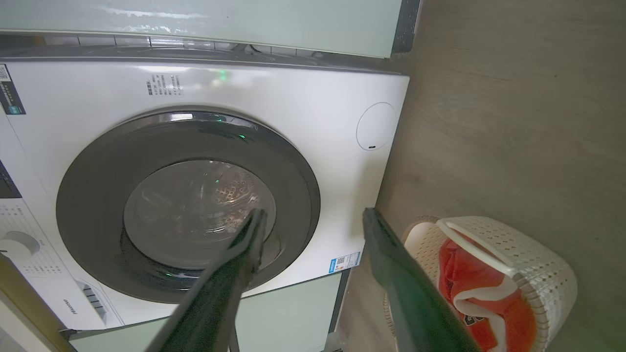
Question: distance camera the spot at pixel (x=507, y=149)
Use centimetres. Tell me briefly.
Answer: Depth: 40 cm.

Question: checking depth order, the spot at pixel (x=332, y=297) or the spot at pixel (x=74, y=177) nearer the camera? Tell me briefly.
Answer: Should be the spot at pixel (x=74, y=177).

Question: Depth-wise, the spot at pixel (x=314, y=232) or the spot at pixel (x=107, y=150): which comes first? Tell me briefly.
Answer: Should be the spot at pixel (x=107, y=150).

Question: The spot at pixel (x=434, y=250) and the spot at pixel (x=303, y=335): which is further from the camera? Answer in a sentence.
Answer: The spot at pixel (x=303, y=335) is the more distant one.

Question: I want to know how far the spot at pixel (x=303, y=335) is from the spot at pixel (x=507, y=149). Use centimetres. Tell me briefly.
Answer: Roughly 89 cm in a straight line.

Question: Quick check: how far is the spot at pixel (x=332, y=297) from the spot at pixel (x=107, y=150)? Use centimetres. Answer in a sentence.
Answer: I get 77 cm.

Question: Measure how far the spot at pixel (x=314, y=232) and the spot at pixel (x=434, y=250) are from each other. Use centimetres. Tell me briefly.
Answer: Straight line: 27 cm.

